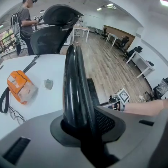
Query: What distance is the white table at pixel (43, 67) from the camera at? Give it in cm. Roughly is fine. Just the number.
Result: 34
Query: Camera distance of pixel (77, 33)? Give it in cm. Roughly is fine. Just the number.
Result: 322
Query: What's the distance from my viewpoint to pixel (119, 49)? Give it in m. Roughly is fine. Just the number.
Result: 3.15
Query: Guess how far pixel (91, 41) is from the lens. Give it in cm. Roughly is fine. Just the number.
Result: 292
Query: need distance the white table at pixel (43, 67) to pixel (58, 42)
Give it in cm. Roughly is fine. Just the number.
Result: 41
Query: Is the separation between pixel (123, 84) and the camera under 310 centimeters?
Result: yep
